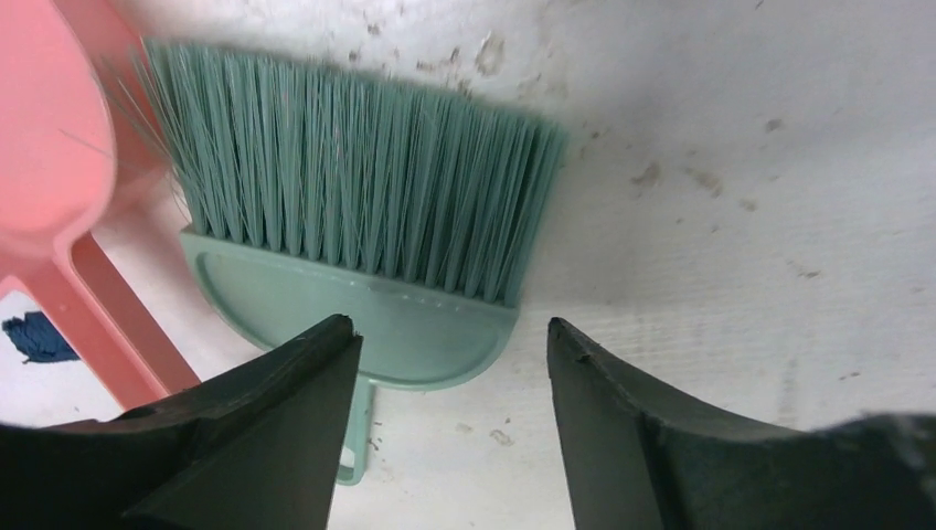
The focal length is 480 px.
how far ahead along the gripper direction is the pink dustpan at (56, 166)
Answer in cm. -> 5.3 centimeters in the pointing direction.
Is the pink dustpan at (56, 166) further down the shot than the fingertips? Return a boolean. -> False.
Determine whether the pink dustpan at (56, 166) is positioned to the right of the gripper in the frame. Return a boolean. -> False
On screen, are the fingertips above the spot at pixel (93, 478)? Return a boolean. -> True.
